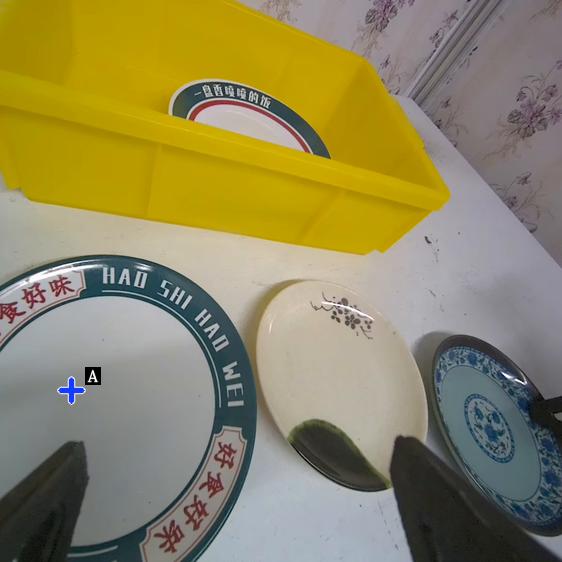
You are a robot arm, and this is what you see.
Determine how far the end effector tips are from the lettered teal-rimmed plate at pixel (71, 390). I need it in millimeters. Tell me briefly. The lettered teal-rimmed plate at pixel (71, 390) is located 137 mm from the end effector's fingertips.
